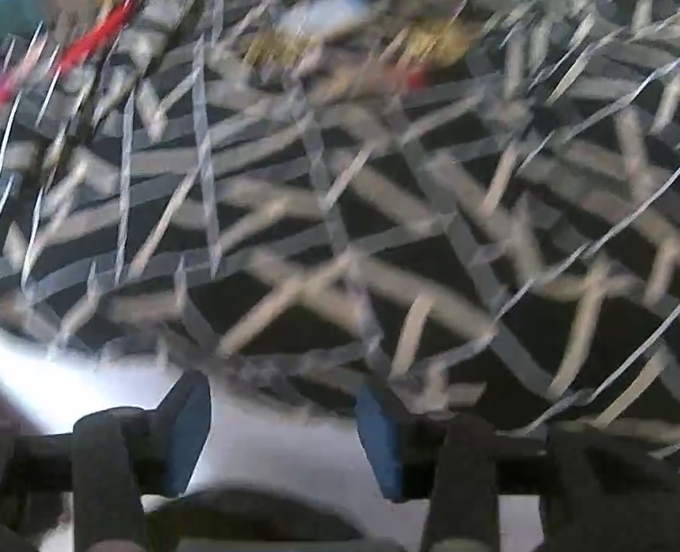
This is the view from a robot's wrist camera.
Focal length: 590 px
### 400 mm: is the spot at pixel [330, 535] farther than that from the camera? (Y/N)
Y.

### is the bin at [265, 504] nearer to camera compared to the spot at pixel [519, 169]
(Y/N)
N.

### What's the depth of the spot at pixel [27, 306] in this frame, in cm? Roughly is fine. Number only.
41

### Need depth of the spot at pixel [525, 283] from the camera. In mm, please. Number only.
332

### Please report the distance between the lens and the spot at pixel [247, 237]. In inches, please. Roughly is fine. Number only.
15

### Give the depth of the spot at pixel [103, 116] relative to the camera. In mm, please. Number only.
513

